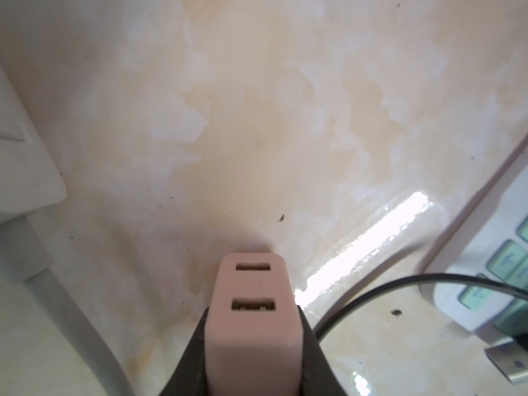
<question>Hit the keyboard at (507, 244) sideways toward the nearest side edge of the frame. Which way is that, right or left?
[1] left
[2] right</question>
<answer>2</answer>
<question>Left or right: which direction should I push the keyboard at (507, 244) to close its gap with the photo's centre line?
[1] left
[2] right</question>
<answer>1</answer>
